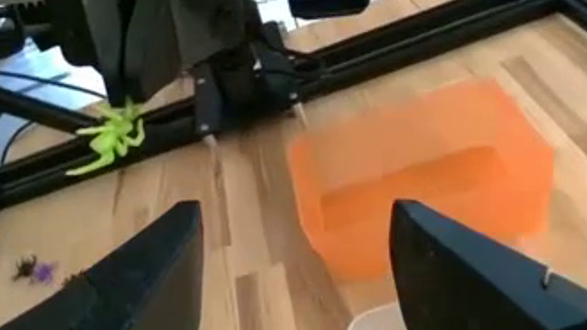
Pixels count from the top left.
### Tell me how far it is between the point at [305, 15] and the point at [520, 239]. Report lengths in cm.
approximately 29 cm

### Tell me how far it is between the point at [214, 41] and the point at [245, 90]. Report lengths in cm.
approximately 43 cm

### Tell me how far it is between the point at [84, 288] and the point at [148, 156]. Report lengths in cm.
approximately 63 cm

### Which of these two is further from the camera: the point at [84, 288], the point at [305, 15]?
the point at [305, 15]

